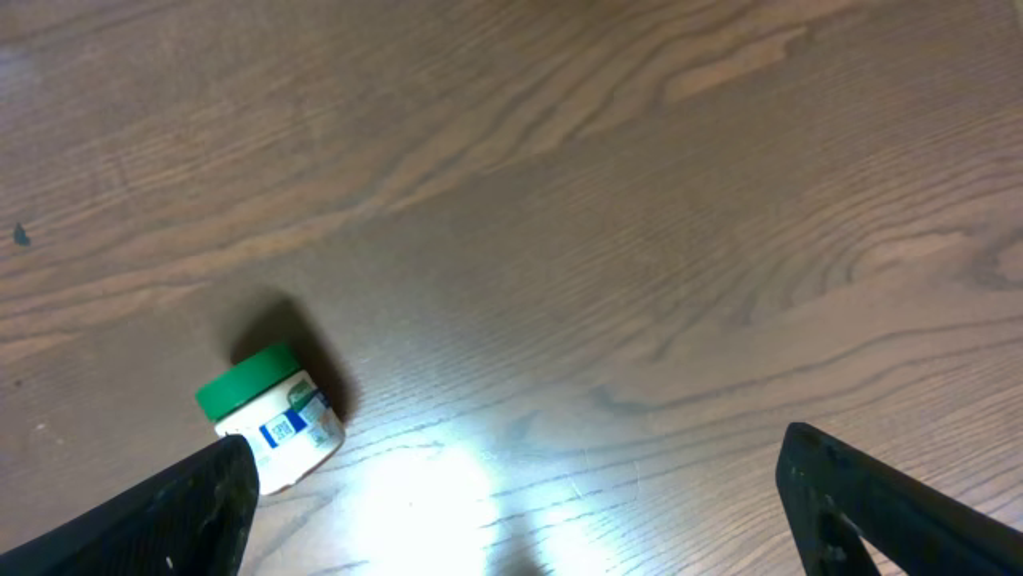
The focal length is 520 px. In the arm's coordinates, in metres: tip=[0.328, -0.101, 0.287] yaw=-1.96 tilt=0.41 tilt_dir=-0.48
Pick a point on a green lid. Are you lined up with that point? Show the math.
Green lid: pixel (267, 367)
Where the gripper would land: (493, 323)
Gap right in the picture ≈ -0.148 m
Gap up in the picture ≈ -0.024 m
Picture right, in the arm's axes = (cos(yaw), sin(yaw)) = (cos(-1.96), sin(-1.96)) = (-0.379, -0.925)
Picture up, in the arm's axes = (-sin(yaw), cos(yaw)) = (0.925, -0.379)
Move = gap right × picture right + gap up × picture up = -0.148 × (-0.379, -0.925) + (-0.024) × (0.925, -0.379) = (0.034, 0.146) m
Target = tip + move = (0.328, -0.101) + (0.034, 0.146) = (0.362, 0.045) m
Distance to move = √(0.034² + 0.146²) = 0.150 m
Lined up (within 0.02 m)? 0.150 ≥ 0.02, so no
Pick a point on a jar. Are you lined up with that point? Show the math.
Jar: pixel (264, 405)
Where the gripper would land: (493, 323)
Gap right in the picture ≈ -0.142 m
Gap up in the picture ≈ -0.045 m
Picture right, in the arm's axes = (cos(yaw), sin(yaw)) = (cos(-1.96), sin(-1.96)) = (-0.379, -0.925)
Picture up, in the arm's axes = (-sin(yaw), cos(yaw)) = (0.925, -0.379)
Move = gap right × picture right + gap up × picture up = -0.142 × (-0.379, -0.925) + (-0.045) × (0.925, -0.379) = (0.012, 0.148) m
Target = tip + move = (0.328, -0.101) + (0.012, 0.148) = (0.340, 0.047) m
Distance to move = √(0.012² + 0.148²) = 0.148 m
Lined up (within 0.02 m)? 0.148 ≥ 0.02, so no
